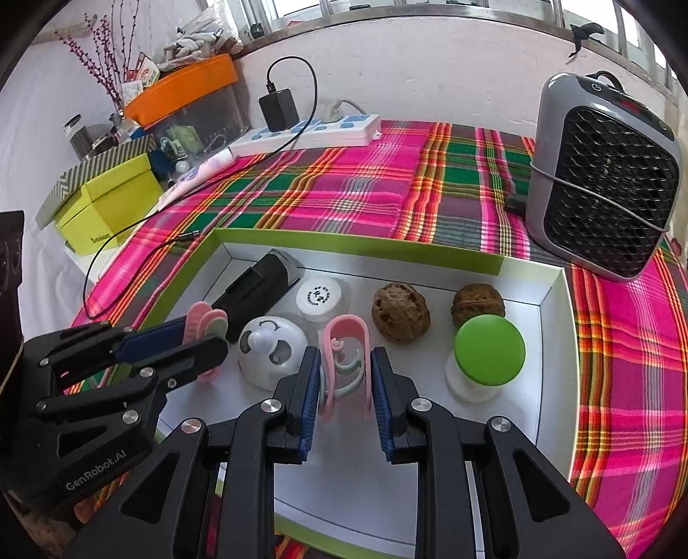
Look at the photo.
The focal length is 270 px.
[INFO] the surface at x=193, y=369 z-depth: 10.7 centimetres
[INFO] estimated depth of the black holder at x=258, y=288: 15.8 centimetres
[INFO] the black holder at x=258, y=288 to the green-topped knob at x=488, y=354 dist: 13.2 centimetres
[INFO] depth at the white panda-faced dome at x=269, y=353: 12.9 centimetres
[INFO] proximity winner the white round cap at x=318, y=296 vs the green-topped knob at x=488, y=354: the green-topped knob
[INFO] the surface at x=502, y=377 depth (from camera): 8.8 centimetres
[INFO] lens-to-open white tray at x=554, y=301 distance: 10.9 centimetres
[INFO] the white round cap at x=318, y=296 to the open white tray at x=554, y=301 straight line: 13.3 centimetres
